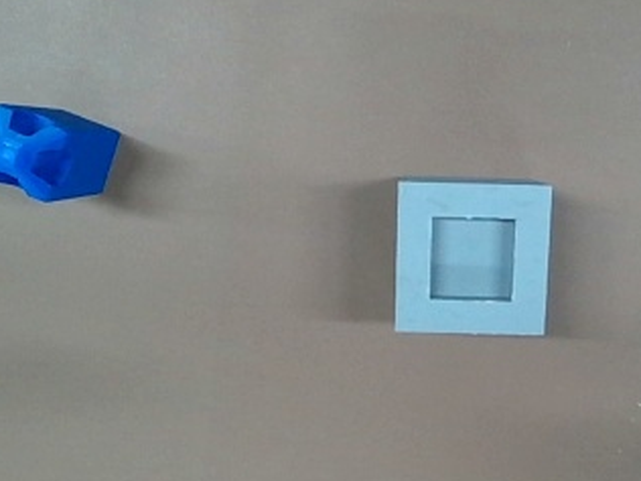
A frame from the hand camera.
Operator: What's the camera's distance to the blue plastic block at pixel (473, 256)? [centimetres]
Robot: 47.2cm.
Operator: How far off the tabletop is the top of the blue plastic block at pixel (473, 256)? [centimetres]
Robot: 7.9cm.
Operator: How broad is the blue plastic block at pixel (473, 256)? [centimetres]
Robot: 8.9cm.
